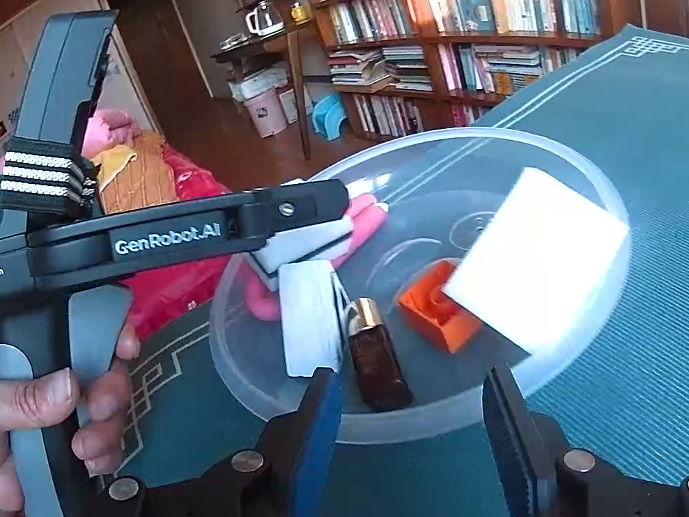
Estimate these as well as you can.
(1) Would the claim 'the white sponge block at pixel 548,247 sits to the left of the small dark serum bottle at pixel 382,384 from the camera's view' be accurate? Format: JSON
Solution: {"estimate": "no"}
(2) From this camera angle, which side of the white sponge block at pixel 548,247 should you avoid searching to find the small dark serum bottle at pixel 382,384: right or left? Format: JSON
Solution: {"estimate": "right"}
